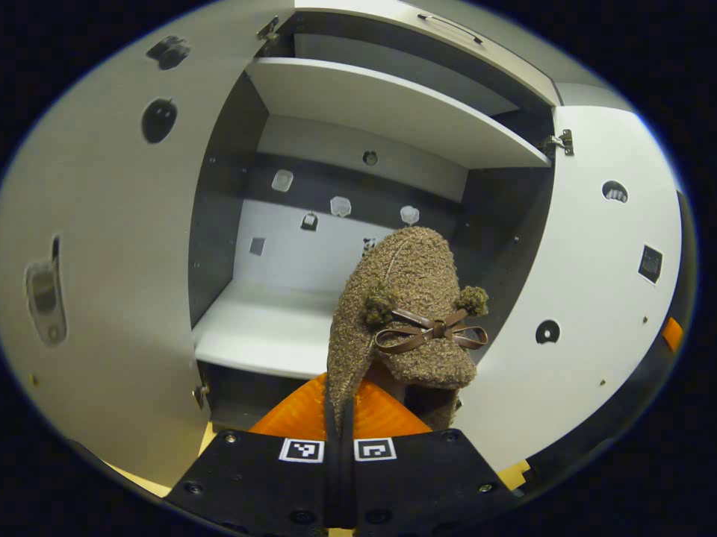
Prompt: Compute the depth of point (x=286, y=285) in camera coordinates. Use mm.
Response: about 531 millimeters

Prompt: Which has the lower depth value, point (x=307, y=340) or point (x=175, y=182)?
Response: point (x=175, y=182)

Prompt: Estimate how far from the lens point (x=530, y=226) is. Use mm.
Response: about 336 millimeters

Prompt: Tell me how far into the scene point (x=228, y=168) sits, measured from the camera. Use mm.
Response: about 297 millimeters

